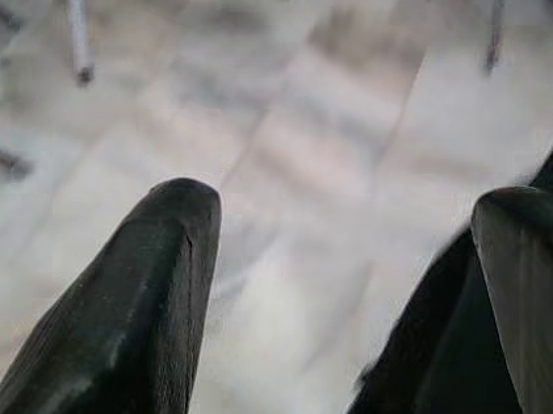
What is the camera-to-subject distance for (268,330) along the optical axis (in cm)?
85.5

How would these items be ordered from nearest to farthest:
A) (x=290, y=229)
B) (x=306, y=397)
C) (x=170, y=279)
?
(x=170, y=279), (x=306, y=397), (x=290, y=229)

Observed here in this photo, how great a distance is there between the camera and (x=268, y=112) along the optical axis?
3.761ft

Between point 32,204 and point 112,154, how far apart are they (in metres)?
0.16

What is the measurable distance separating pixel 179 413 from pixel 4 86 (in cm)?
115.2

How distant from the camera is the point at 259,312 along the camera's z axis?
2.857 feet

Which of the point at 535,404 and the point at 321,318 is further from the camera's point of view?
the point at 321,318

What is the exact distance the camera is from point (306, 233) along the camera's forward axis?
3.169 ft

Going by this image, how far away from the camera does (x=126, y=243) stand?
7.1 centimetres

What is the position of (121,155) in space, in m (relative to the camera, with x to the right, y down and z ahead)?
(-0.287, -0.096, 1.003)

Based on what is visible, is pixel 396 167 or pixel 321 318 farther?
pixel 396 167

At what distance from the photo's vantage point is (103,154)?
39.29 inches

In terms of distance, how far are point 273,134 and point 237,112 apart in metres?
0.10

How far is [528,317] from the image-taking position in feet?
0.25

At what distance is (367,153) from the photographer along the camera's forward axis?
3.662 feet

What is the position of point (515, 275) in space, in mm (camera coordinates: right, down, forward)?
(37, 11, 82)

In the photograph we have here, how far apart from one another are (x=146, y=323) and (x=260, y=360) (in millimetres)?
798

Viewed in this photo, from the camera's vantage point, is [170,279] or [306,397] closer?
[170,279]

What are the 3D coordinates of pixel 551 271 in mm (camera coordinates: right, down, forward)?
(37, 9, 70)

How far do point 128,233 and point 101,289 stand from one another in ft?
0.04

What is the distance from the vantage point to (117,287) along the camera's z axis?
0.06 meters

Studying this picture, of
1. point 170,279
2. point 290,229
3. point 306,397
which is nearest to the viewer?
point 170,279

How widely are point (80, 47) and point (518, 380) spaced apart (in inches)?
44.97
